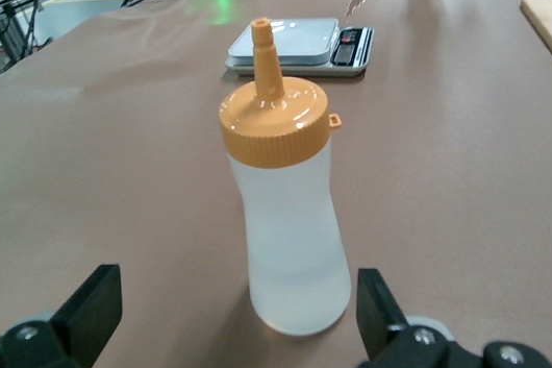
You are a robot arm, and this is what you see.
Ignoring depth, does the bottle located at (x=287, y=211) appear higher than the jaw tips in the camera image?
Yes.
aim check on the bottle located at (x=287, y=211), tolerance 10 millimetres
No
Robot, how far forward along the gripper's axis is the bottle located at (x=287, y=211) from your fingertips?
The bottle located at (x=287, y=211) is 39 millimetres ahead.
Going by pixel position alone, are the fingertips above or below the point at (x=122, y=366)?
The fingertips appear above the point at (x=122, y=366) in the photo.
